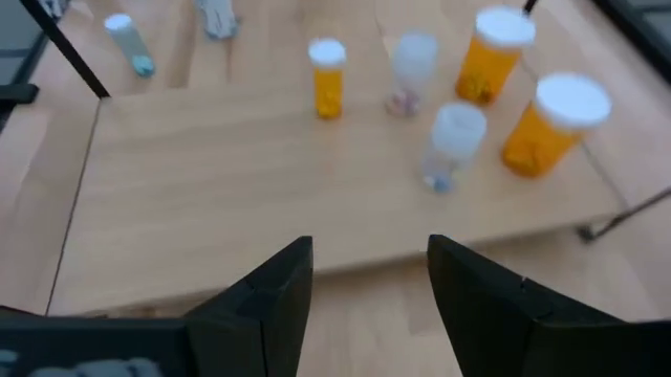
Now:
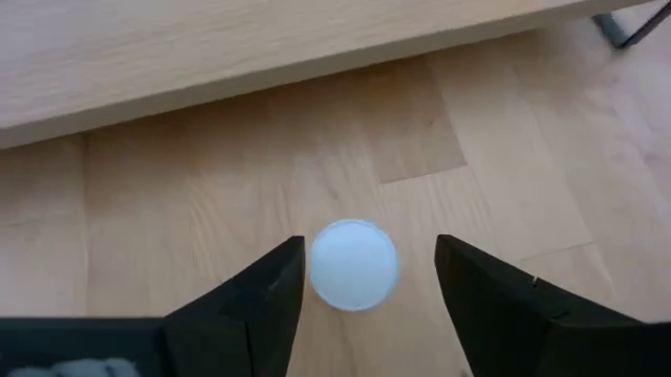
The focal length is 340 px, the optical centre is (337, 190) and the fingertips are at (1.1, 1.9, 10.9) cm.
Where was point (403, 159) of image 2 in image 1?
[430, 318]
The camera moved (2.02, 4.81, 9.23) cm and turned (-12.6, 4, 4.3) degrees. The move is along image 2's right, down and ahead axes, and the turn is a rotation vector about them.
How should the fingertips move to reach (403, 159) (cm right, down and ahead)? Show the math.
Match in image 1: (430, 318)
Lens distortion: small
Without the rotation = (430, 318) rotated by (12.6, -4, -4.3) degrees = (407, 231)
Shift in y = 231 - 159 = 72 px
Pixels from centre = 231 - 190 = 41 px
Depth = (focal length · move down - pixels from centre · move ahead) / shift = (340 · 4.81 - 41 · 9.23) / 72 = (1635.4 - 378.43) / 72 = 1256.97 / 72 = 17.5 cm
Right of the camera = (x - centre x) · depth / focal length = (403 - 337) · 17.5 / 340 = 3.4 cm
Down from the camera = (y - centre y) · depth / focal length = (159 - 190) · 17.5 / 340 = -1.6 cm
Offset = (right, down, depth) - fingertips = (3.4, -1.6, 17.5) - (1.1, 1.9, 10.9) = (2.3, -3.5, 6.6) cm
Between the fingers? no
